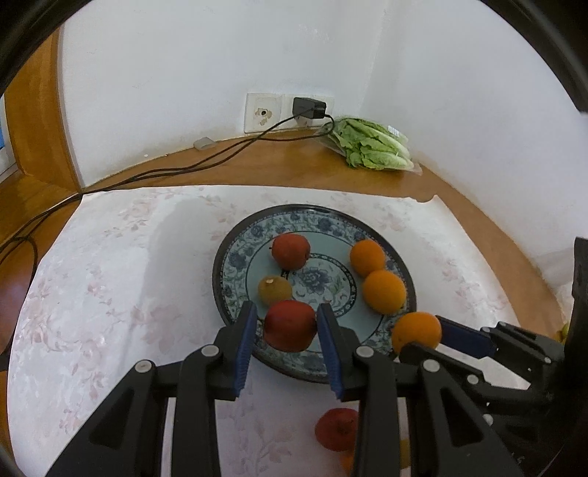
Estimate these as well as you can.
Is the plugged-in charger located at (309, 108) nearer to the camera than the red apple located at (291, 251), or the other way round? red apple
Quick sanity check: the blue-patterned plate located at (221, 279) more than 30 cm out from the camera? no
Please verify whether the lens is less than 80 cm from the wooden table located at (257, 164). yes
I'd like to know the distance between the wooden table located at (257, 164) and the red apple located at (291, 251). (in cm) 21.7
How far back is the point at (246, 254) relative to the small yellow-green fruit located at (275, 290), as seen by the camera? (in cm) 3.7
Is the point at (445, 111) farther from the camera than the pale floral cloth located at (110, 294)? yes
